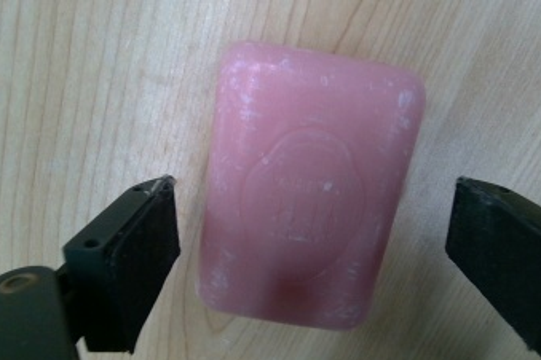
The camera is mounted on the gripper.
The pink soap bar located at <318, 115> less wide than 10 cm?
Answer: Yes.
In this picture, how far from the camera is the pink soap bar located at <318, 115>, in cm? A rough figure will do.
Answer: 8 cm.
